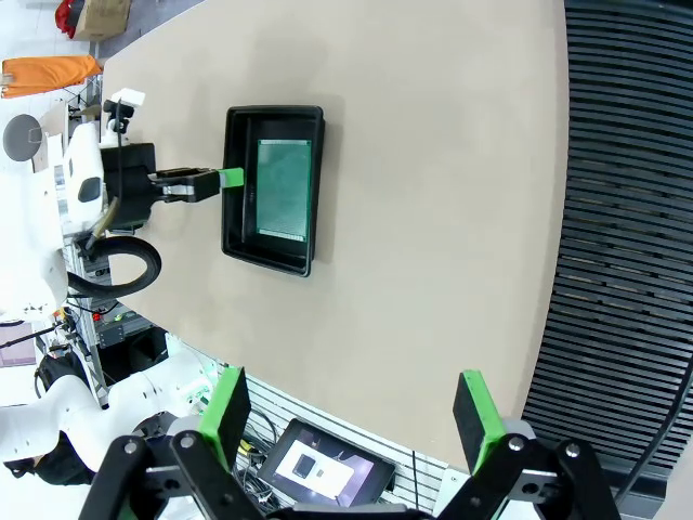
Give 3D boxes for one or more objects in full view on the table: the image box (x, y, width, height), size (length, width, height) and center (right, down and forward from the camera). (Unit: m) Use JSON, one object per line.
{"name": "black plastic tray", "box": [222, 106, 103, 170], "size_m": [0.193, 0.151, 0.033], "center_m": [-0.083, -0.084, 0.447]}

